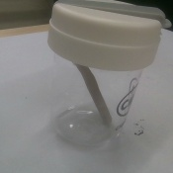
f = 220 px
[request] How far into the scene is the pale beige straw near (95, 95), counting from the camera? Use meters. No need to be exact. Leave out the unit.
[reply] 0.15
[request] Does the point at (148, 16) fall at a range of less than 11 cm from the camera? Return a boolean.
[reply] false
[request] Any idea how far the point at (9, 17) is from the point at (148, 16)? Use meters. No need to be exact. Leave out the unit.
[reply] 1.54
